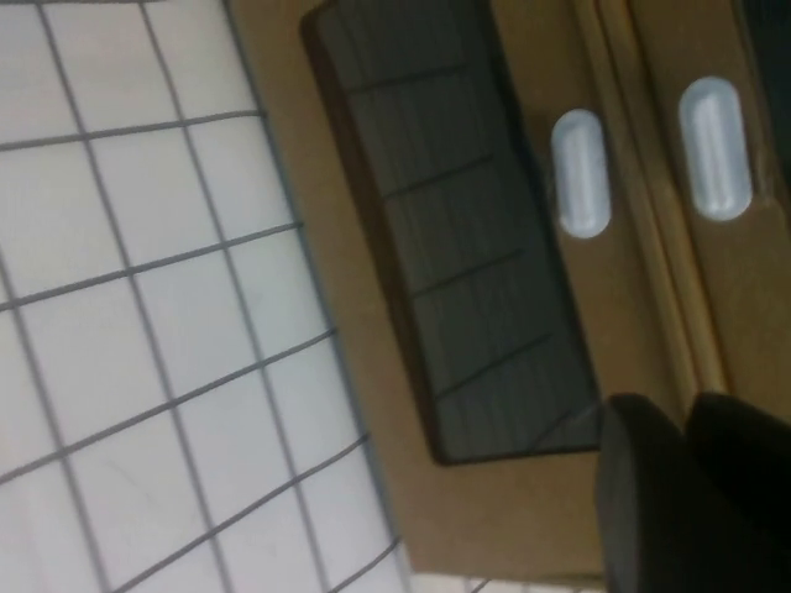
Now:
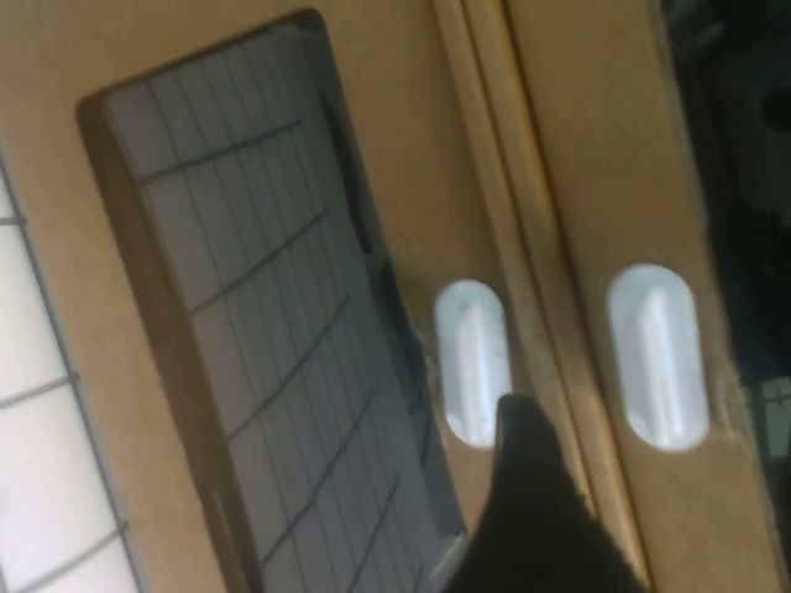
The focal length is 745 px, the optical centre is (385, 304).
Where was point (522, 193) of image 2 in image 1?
[611, 37]
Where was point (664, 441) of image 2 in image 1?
[720, 214]
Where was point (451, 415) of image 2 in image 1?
[563, 216]
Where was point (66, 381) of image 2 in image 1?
[293, 226]
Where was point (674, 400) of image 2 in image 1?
[726, 178]
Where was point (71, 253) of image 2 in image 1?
[295, 130]
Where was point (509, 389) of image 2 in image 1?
[607, 189]
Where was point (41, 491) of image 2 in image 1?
[281, 295]
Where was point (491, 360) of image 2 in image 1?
[592, 166]
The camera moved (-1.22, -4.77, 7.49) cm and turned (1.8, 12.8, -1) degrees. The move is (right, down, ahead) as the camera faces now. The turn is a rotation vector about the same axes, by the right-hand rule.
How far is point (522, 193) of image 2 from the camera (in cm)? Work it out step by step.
In image 1: (611, 37)
Lens distortion: small
With the camera's turn undone = (611, 37) rotated by (-1.8, -12.8, 1) degrees = (441, 76)
Disparity in y = 76 − 193 = -117 px
Pixels from centre = 76 − 304 = -228 px
Depth = (focal length × move down − pixels from centre × move ahead) / disparity = (745 × (-4.77) − (-228) × 7.49) / (-117) = (-3553.65 − (-1707.72)) / (-117) = -1845.93 / (-117) = 15.8 cm
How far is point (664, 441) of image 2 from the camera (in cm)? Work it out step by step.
In image 1: (720, 214)
Lens distortion: small
With the camera's turn undone = (720, 214) rotated by (-1.8, -12.8, 1) degrees = (536, 247)
Disparity in y = 247 − 441 = -194 px
Pixels from centre = 247 − 304 = -57 px
Depth = (focal length × move down − pixels from centre × move ahead) / disparity = (745 × (-4.77) − (-57) × 7.49) / (-194) = (-3553.65 − (-426.93)) / (-194) = -3126.72 / (-194) = 16.1 cm
